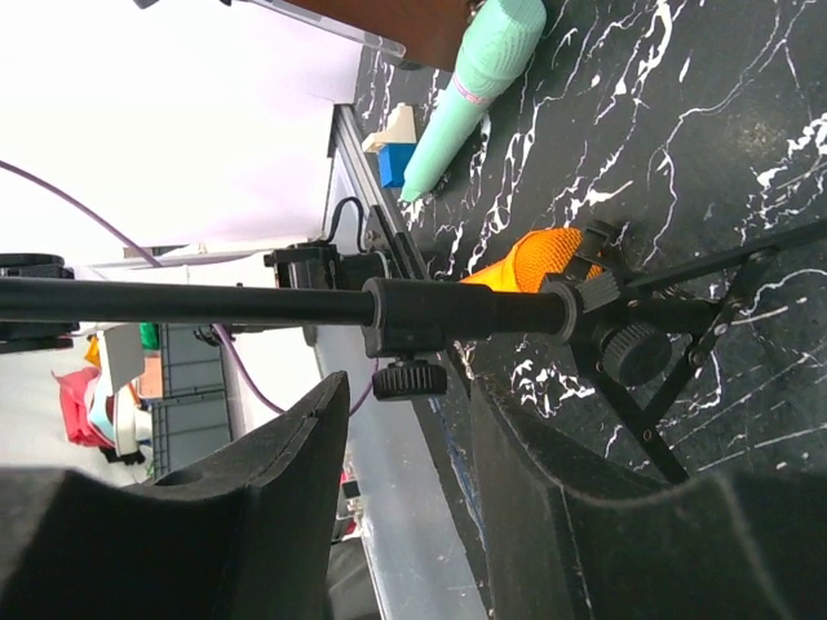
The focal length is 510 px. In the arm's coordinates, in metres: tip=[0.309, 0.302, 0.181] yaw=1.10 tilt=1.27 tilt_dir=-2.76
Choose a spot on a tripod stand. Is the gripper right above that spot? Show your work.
Tripod stand: at (615, 319)
Where the gripper would land: (422, 380)
Gap right in the picture ≈ 0.002 m
Gap up in the picture ≈ 0.013 m
Picture right, in the arm's axes = (cos(yaw), sin(yaw)) = (cos(1.10), sin(1.10)) = (0.454, 0.891)
Picture up, in the arm's axes = (-sin(yaw), cos(yaw)) = (-0.891, 0.454)
Move = gap right * picture right + gap up * picture up = 0.002 * (0.454, 0.891) + 0.013 * (-0.891, 0.454) = (-0.011, 0.008) m
New position = tip + move = (0.309, 0.302) + (-0.011, 0.008) = (0.298, 0.310) m
Length of the move = sqrt((-0.011)^2 + 0.008^2) = 0.014 m
Lined up (within 0.02 m)? 0.014 < 0.02, so yes
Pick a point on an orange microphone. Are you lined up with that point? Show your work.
Orange microphone: at (544, 252)
Where the gripper would land: (422, 380)
Gap right in the picture ≈ -0.100 m, after correcting for the viewing angle (in raw pixels, the point is right of the landing spot)
Gap up in the picture ≈ 0.030 m
Picture right, in the arm's axes = (cos(yaw), sin(yaw)) = (cos(1.10), sin(1.10)) = (0.454, 0.891)
Picture up, in the arm's axes = (-sin(yaw), cos(yaw)) = (-0.891, 0.454)
Move = gap right * picture right + gap up * picture up = -0.100 * (0.454, 0.891) + 0.030 * (-0.891, 0.454) = (-0.072, -0.075) m
New position = tip + move = (0.309, 0.302) + (-0.072, -0.075) = (0.237, 0.227) m
Length of the move = sqrt((-0.072)^2 + (-0.075)^2) = 0.104 m
Lined up (within 0.02 m)? 0.104 >= 0.02, so no
